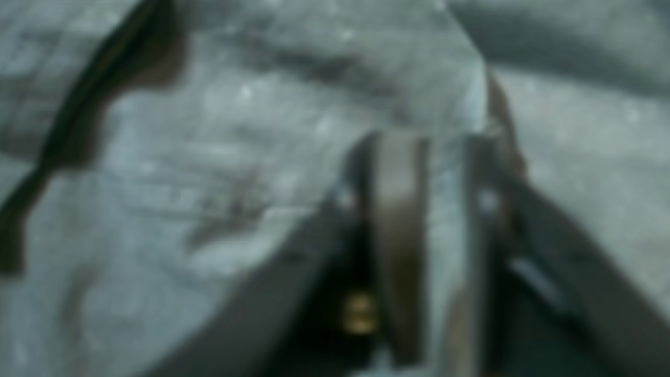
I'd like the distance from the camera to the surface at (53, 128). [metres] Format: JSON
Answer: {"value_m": 0.160}
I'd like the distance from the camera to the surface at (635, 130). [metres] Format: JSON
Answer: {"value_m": 0.129}
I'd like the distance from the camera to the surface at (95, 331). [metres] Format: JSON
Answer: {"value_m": 0.153}
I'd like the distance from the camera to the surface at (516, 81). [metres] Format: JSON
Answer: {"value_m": 0.139}
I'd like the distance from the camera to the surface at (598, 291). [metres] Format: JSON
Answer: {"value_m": 0.067}
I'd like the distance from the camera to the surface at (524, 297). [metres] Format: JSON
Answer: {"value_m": 0.076}
